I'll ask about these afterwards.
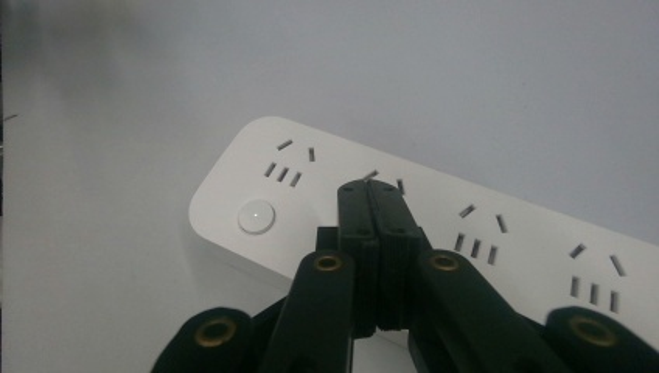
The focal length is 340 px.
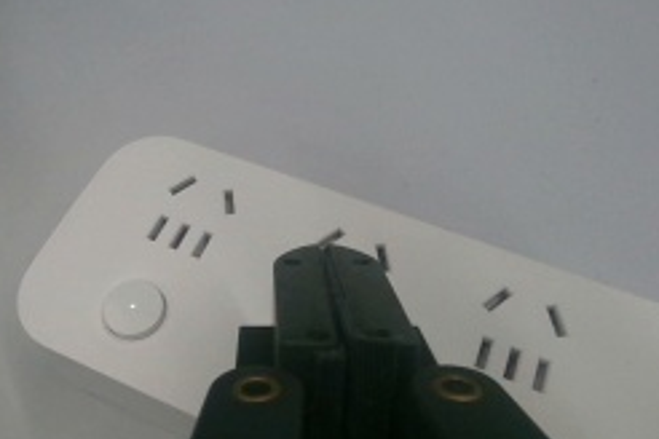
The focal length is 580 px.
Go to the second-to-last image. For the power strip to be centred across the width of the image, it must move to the left.
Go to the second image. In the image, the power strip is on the right.
